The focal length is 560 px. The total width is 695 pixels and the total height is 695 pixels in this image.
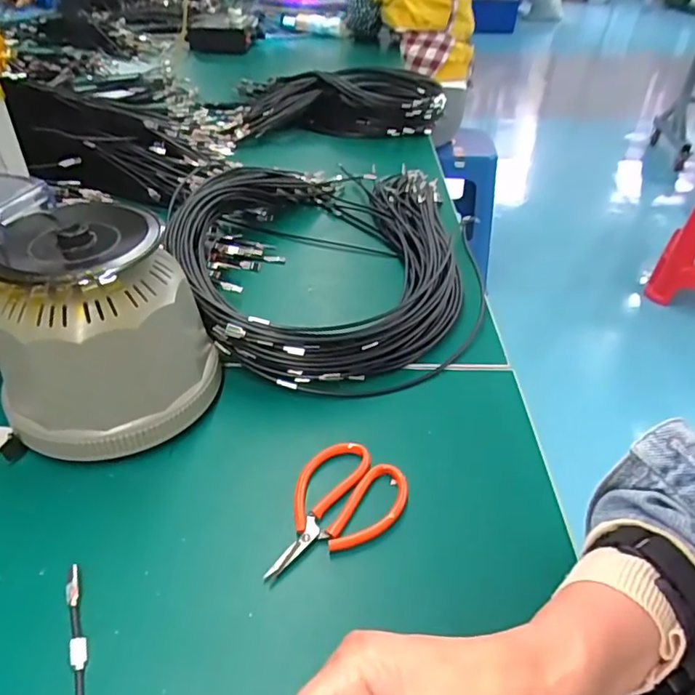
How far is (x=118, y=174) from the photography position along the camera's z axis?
2.472 feet

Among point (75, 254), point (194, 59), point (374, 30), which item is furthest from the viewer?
point (374, 30)

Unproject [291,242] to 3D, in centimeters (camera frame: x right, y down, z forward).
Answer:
(-6.9, -12.8, 68.2)

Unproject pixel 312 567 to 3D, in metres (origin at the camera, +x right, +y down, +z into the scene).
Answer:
(-0.022, 0.140, 0.356)

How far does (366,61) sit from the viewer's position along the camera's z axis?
69.32 inches

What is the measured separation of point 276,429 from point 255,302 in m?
0.179

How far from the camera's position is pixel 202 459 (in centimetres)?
42.3

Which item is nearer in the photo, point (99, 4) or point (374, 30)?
point (374, 30)

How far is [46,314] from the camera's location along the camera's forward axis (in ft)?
1.174

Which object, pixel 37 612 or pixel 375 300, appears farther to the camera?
pixel 375 300

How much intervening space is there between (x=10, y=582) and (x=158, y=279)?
0.693 ft

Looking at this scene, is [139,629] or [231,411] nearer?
[139,629]

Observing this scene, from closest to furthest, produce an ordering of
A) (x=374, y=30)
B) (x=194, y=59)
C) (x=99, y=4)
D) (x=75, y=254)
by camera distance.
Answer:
(x=75, y=254), (x=194, y=59), (x=374, y=30), (x=99, y=4)

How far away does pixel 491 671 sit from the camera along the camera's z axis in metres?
0.209

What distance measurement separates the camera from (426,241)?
0.634 m

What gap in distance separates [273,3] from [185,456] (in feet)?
7.722

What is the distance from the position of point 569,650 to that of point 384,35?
1.848 meters

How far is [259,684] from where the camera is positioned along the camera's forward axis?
11.80 inches

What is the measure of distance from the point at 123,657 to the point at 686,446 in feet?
1.105

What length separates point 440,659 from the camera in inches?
8.39

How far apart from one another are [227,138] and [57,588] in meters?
0.773

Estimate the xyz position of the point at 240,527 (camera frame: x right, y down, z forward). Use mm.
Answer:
(-73, 123, 383)

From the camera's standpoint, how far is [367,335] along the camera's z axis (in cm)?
46.8
